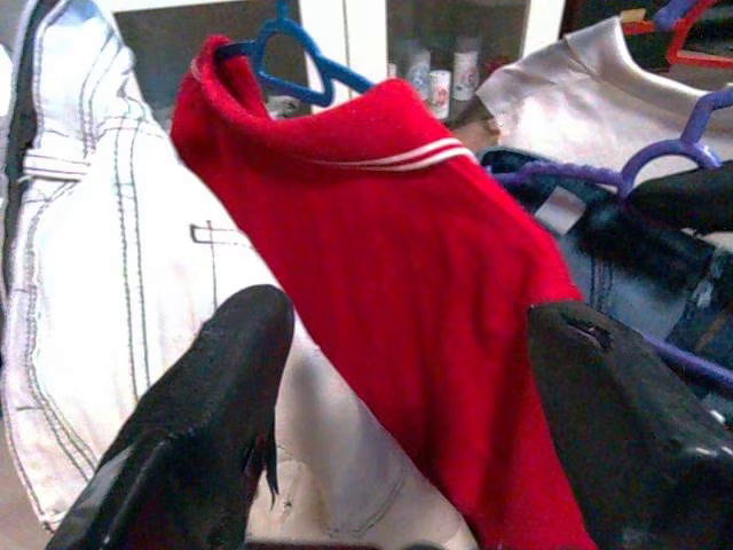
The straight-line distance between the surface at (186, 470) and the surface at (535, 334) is 66 mm.
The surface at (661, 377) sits 68 mm from the camera.
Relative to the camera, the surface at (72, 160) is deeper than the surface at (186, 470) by 133 mm.
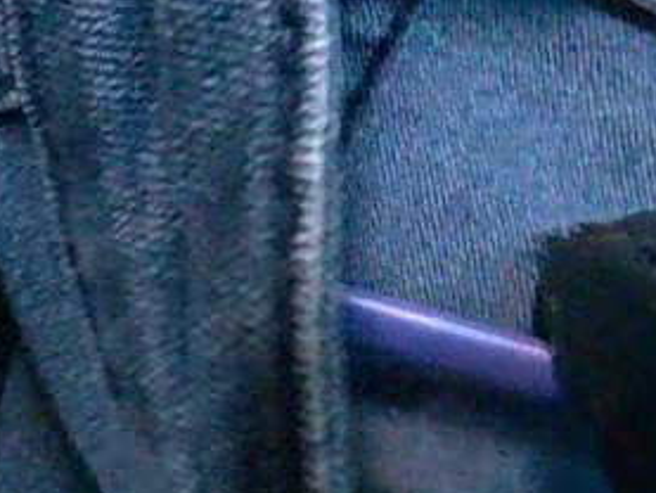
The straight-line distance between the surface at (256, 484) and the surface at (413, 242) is 41 mm.
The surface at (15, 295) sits 90 mm from the camera.
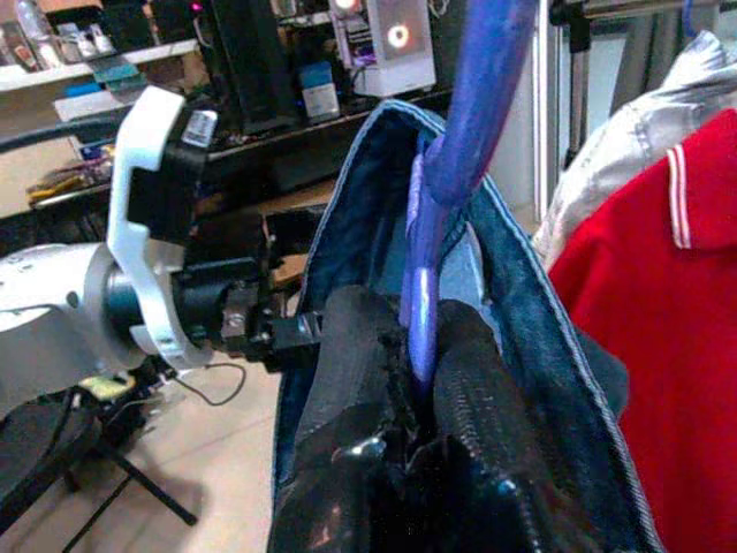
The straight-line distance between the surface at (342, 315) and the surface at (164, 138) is 123 mm.
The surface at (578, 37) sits 584 mm from the camera.
